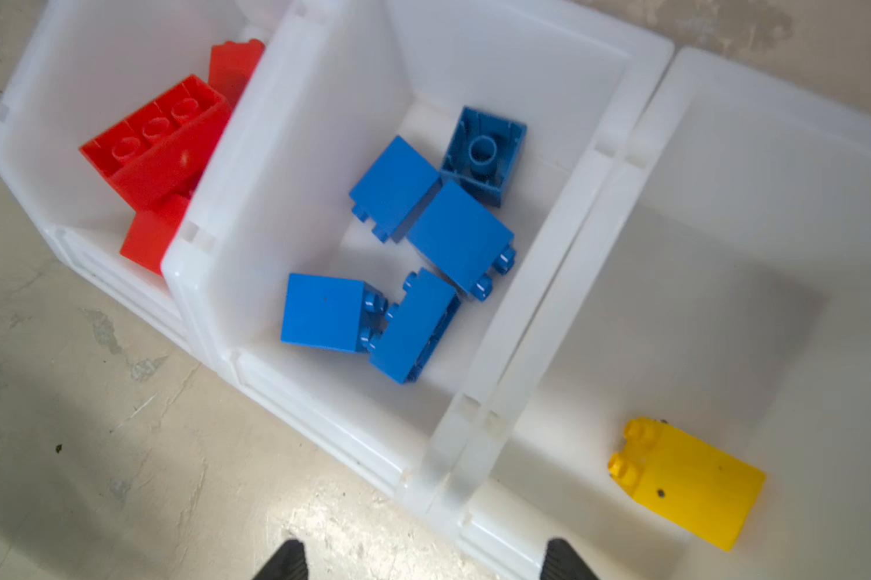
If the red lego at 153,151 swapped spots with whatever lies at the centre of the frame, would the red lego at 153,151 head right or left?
right

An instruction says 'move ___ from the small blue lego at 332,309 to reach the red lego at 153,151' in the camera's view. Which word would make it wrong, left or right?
right

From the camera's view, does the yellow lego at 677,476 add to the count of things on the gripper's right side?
yes

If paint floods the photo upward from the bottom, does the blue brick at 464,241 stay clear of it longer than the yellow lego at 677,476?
yes

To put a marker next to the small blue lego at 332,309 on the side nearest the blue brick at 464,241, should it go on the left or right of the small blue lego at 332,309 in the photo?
right

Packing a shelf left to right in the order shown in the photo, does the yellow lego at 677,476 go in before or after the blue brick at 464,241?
after

